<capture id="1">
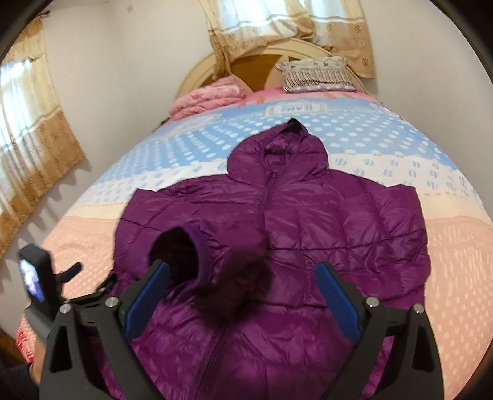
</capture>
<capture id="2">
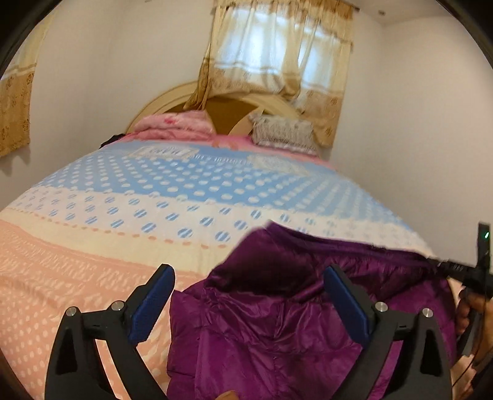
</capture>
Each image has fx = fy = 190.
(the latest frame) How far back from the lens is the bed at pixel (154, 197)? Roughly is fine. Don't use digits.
forty-five centimetres
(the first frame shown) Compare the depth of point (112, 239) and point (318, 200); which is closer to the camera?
point (318, 200)
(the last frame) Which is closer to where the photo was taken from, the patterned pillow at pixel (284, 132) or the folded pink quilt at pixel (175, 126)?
the folded pink quilt
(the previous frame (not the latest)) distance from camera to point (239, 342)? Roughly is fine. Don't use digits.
sixteen centimetres
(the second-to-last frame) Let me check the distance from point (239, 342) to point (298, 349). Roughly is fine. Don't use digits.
six centimetres
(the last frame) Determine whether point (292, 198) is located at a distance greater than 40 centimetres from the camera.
yes
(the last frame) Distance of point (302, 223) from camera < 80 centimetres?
yes
